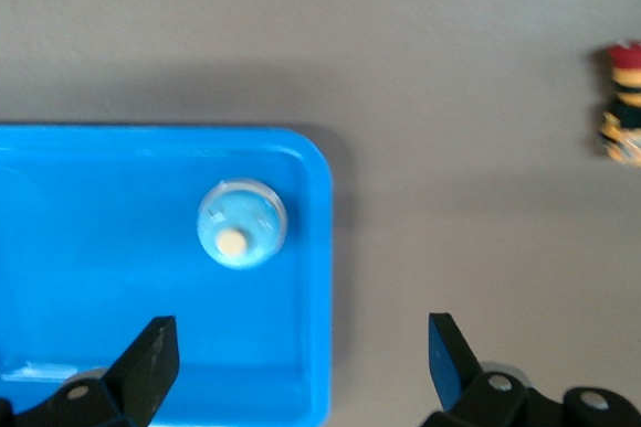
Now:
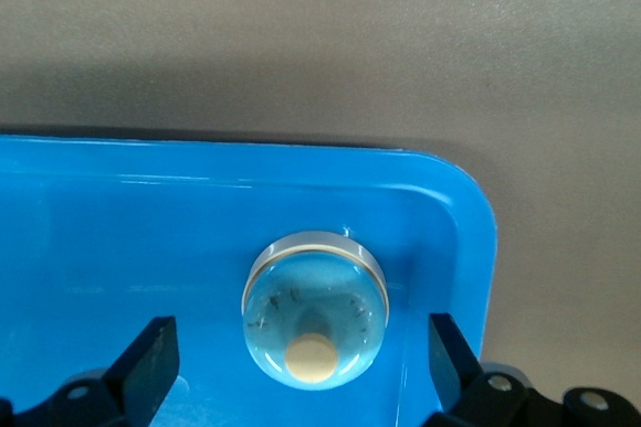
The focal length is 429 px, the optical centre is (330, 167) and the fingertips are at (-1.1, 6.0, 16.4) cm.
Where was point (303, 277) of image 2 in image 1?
[229, 202]
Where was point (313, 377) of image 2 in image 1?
[233, 254]
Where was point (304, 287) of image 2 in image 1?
[229, 207]
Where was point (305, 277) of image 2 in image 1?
[230, 202]
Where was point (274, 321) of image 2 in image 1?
[213, 225]
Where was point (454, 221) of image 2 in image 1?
[306, 170]
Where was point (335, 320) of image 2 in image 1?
[245, 224]
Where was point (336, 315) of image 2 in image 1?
[246, 221]
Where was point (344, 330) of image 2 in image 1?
[250, 230]
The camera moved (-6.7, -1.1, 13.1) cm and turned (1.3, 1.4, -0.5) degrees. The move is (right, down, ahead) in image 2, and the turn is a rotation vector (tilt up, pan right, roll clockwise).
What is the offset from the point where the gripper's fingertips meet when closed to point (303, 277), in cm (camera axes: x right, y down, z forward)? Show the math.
In image 1: (229, 202)
Lens distortion: small
With the camera's turn undone = (229, 202) rotated by (-1.3, -1.4, 0.5) degrees = (217, 211)
Parallax in x = 217 − 303 = -86 px
Pixels from centre = 217 − 330 = -113 px
Depth = (focal length × move right − pixels from centre × move ahead) / parallax = (429 × (-6.7) − (-113) × 13.1) / (-86) = (-2874.3 − (-1480.3)) / (-86) = -1394 / (-86) = 16.2 cm
Right of the camera = (x − centre x) × depth / focal length = (303 − 330) × 16.2 / 429 = -1.0 cm
Down from the camera = (y − centre y) × depth / focal length = (277 − 167) × 16.2 / 429 = 4.2 cm
Offset = (right, down, depth) − fingertips = (-1.0, 4.2, 16.2) − (-1.1, 6.0, 16.4) = (0.1, -1.8, -0.2) cm
Between the fingers? maybe
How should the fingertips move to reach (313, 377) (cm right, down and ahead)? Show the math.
In image 1: (233, 254)
Lens distortion: small
With the camera's turn undone = (233, 254) rotated by (-1.3, -1.4, 0.5) degrees = (221, 264)
Parallax in y = 264 − 377 = -113 px
Pixels from centre = 264 − 167 = 97 px
Depth = (focal length × move down − pixels from centre × move ahead) / parallax = (429 × (-1.1) − 97 × 13.1) / (-113) = (-471.9 − 1270.7) / (-113) = -1742.6 / (-113) = 15.4 cm
Right of the camera = (x − centre x) × depth / focal length = (313 − 330) × 15.4 / 429 = -0.6 cm
Down from the camera = (y − centre y) × depth / focal length = (377 − 167) × 15.4 / 429 = 7.5 cm
Offset = (right, down, depth) − fingertips = (-0.6, 7.5, 15.4) − (-1.1, 6.0, 16.4) = (0.5, 1.5, -1.0) cm
Between the fingers? maybe
